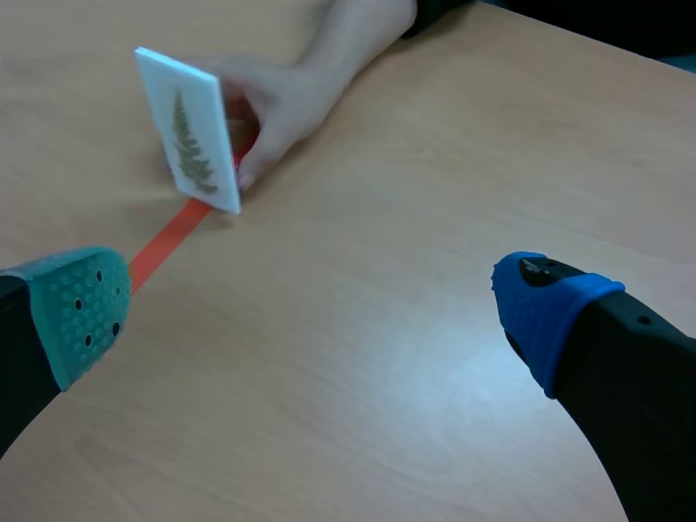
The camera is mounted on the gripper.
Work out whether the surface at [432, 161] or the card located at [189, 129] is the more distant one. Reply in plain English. The surface at [432, 161] is the farther one.
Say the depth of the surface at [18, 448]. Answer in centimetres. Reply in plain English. 26.7 cm or so.
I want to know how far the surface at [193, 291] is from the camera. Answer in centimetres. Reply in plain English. Estimated at 32.4 cm.
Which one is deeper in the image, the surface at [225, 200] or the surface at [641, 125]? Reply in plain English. The surface at [641, 125], by depth.
